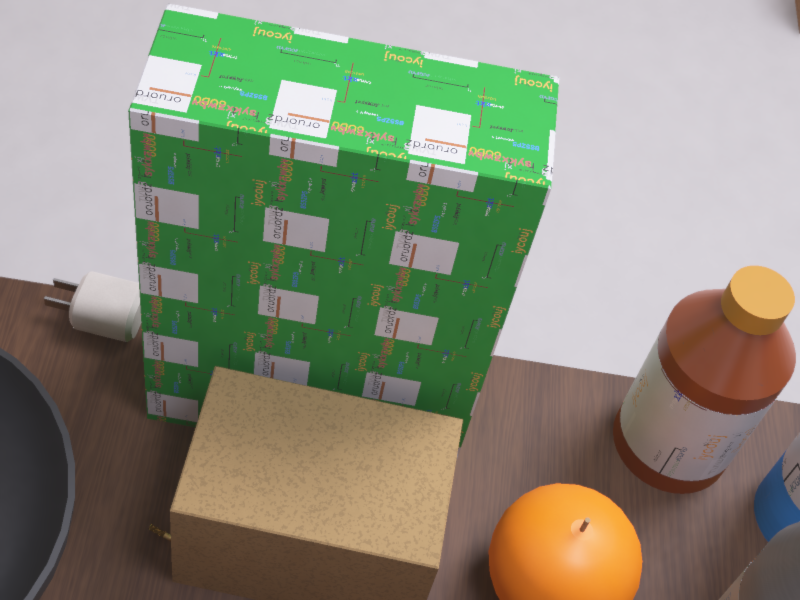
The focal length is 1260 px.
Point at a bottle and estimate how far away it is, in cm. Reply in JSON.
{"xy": [707, 382], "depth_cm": 58.4}
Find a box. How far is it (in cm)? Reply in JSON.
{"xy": [311, 494], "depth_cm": 54.7}
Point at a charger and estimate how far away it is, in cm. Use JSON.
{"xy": [101, 305], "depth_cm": 65.4}
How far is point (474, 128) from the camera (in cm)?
48.0
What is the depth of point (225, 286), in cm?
54.4
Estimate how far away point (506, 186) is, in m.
0.470
